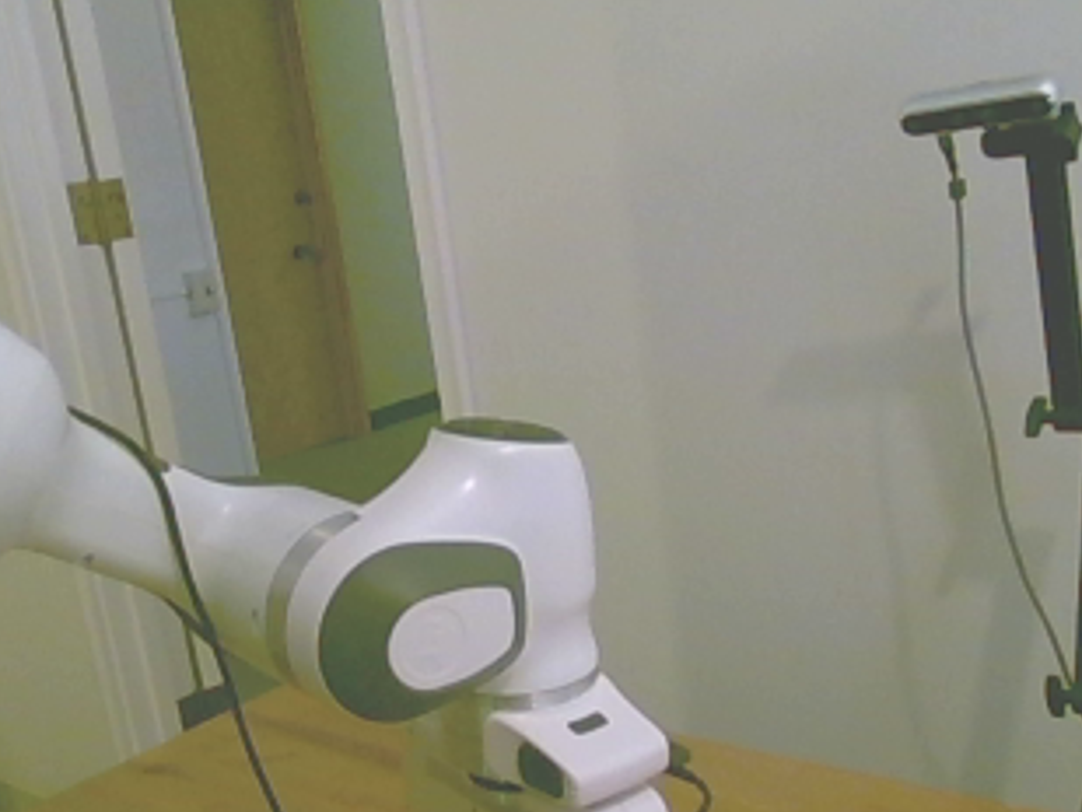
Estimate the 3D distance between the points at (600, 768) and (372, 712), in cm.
11.6
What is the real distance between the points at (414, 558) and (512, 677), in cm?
10.1
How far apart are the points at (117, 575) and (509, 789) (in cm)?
22.5
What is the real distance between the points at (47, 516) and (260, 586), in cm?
10.1
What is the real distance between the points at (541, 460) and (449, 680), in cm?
11.6
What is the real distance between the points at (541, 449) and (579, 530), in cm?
4.7
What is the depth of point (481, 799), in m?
0.753
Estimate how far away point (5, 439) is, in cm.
48.1
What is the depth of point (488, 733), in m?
0.690
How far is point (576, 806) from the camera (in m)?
0.661
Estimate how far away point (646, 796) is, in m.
0.681
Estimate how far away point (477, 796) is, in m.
0.757
